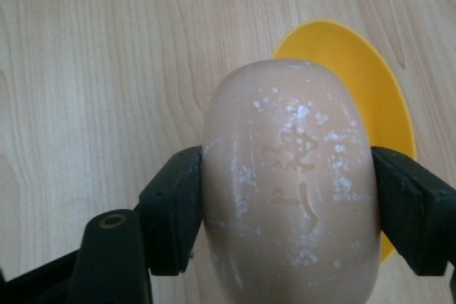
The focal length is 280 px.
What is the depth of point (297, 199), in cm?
7.4
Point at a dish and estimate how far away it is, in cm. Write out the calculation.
Pixel: (361, 76)
Edge pixels: (297, 28), (412, 131)
Span in the image = sqrt((412 - 297)^2 + (131 - 28)^2) = 154 px
Actual span ≈ 8.2 cm
Depth = focal length * actual span / span in the image = 280 * 8.2 / 154 = 14.9 cm
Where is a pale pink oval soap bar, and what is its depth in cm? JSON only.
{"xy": [289, 184], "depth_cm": 7.5}
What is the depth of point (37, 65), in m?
0.19
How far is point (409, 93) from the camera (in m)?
0.20
